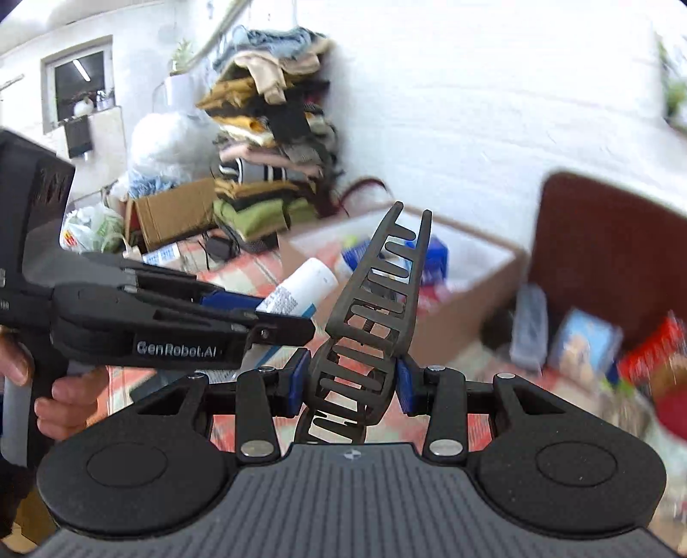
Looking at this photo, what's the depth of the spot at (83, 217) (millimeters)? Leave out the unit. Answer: 837
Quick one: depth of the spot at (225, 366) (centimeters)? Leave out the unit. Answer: 11.8
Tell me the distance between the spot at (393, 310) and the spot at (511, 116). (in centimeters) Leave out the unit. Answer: 40.6
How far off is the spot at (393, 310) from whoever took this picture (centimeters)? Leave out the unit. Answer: 12.3
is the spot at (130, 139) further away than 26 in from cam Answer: yes
